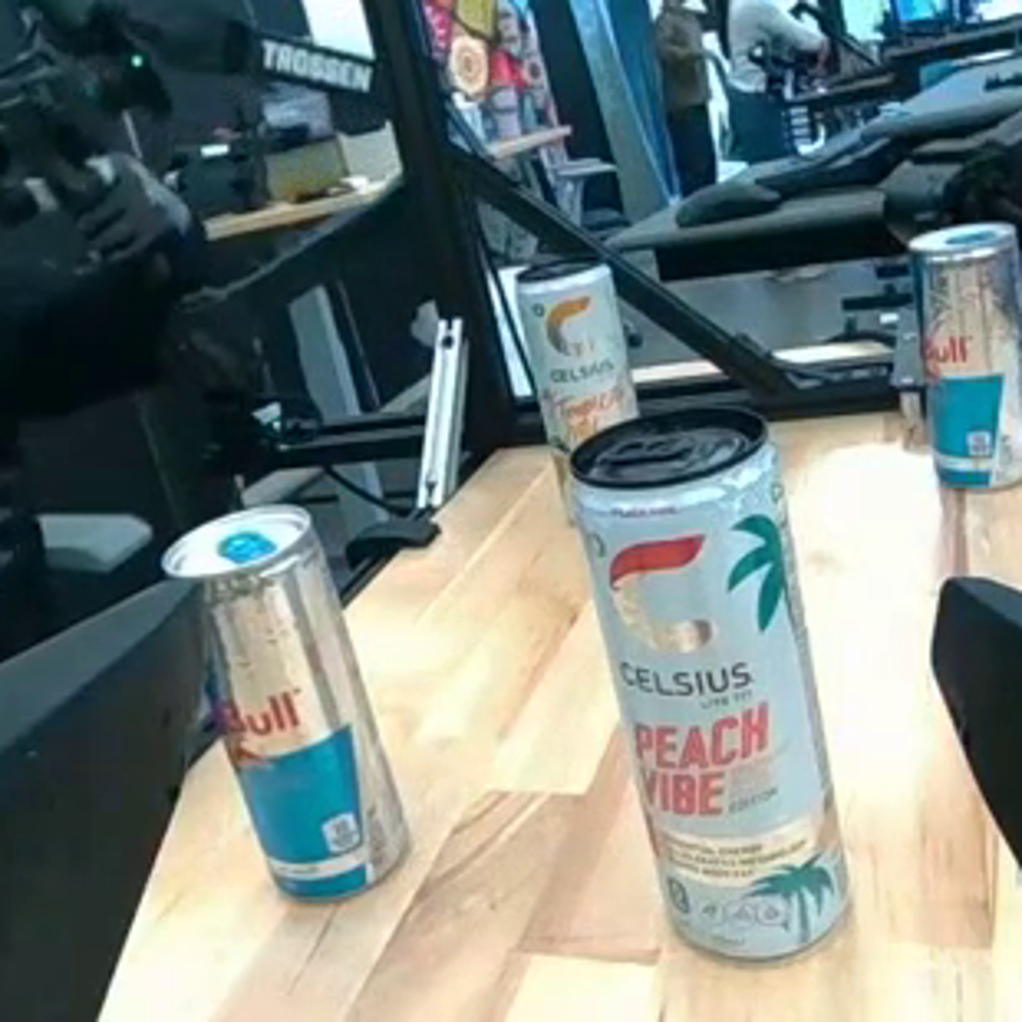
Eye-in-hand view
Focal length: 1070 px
- Would a hand coming straight in from the right edge of the frame pass the tall dark-topped can at x=677, y=476's horizontal position before reaching the silver-topped can at x=288, y=693's?
Options: yes | no
- yes
- Swinging the camera right or left would put the silver-topped can at x=288, y=693 closer to the centre of view. Which is it?
Options: left | right
- left
